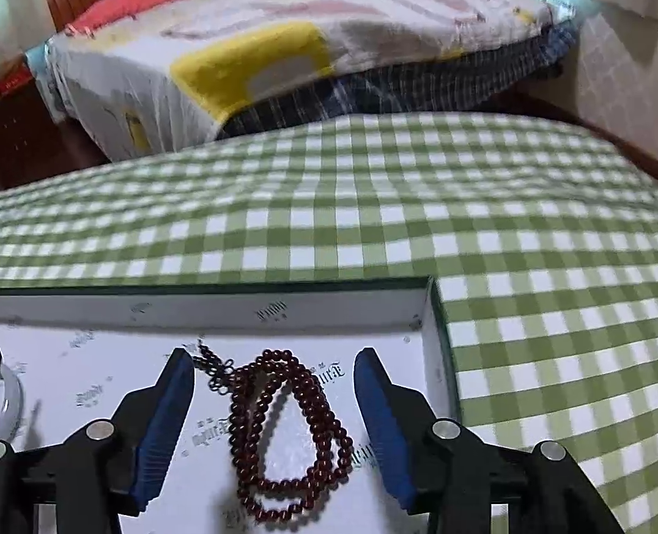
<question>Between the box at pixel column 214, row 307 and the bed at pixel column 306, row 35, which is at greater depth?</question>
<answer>the bed</answer>
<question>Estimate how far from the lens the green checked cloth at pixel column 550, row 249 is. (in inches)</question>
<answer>8.4 in</answer>
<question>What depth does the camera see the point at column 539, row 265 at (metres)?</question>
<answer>0.207 m</answer>
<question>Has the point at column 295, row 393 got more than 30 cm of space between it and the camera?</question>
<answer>no</answer>
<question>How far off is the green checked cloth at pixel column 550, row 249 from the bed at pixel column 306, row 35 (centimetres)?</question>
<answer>40.2 cm</answer>
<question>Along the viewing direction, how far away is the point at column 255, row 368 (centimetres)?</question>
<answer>16.9 cm</answer>
